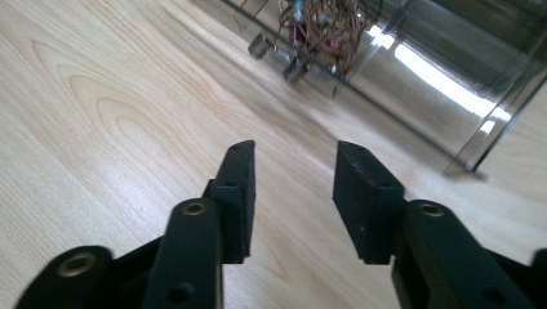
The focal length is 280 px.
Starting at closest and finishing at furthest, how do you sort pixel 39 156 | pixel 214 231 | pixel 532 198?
pixel 214 231 → pixel 532 198 → pixel 39 156

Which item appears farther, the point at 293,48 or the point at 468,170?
the point at 468,170

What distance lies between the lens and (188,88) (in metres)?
0.195

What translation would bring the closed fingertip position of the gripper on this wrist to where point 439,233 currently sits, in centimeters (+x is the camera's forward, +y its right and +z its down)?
(-5.2, 2.7, 1.1)

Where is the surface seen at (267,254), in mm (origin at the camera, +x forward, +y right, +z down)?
(166, -3, 60)

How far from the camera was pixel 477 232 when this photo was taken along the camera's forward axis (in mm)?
164

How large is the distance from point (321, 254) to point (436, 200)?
77 millimetres

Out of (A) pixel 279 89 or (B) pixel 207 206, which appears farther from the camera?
(A) pixel 279 89

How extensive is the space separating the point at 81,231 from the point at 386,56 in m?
0.231

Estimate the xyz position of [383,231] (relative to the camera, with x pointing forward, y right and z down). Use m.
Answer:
(0.075, 0.030, 0.021)

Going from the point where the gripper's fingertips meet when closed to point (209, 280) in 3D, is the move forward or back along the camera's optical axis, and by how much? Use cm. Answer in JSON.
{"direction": "back", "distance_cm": 6.3}

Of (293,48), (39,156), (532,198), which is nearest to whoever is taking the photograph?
(293,48)

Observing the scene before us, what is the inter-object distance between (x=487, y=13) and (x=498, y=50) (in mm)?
30

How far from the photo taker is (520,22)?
0.196 m

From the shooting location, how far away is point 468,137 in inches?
7.02

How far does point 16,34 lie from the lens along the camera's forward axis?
8.38 inches

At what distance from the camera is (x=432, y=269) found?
5.4 cm

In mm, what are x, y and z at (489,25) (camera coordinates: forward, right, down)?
(197, 153, -91)

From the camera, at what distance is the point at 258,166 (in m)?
0.179

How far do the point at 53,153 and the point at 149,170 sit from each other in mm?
69

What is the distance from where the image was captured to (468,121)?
0.181 meters

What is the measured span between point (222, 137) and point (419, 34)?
0.513 feet

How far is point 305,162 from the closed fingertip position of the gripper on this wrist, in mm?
67

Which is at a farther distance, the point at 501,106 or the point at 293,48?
the point at 501,106

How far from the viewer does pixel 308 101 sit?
0.189 meters

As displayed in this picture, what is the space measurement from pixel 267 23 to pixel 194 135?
9.9cm

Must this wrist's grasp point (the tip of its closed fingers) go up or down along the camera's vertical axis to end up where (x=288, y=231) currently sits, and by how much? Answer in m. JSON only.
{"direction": "down", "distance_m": 0.040}
